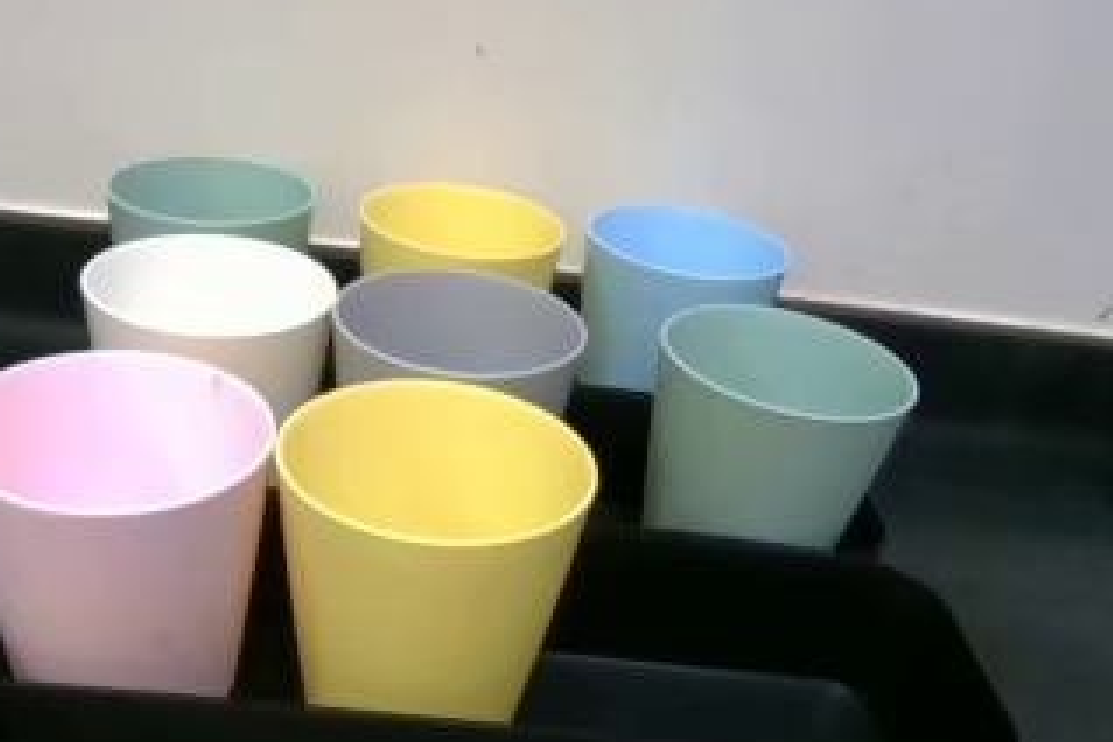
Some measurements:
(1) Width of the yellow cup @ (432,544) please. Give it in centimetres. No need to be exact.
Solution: 7 cm
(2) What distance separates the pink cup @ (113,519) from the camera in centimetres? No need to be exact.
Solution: 24 cm
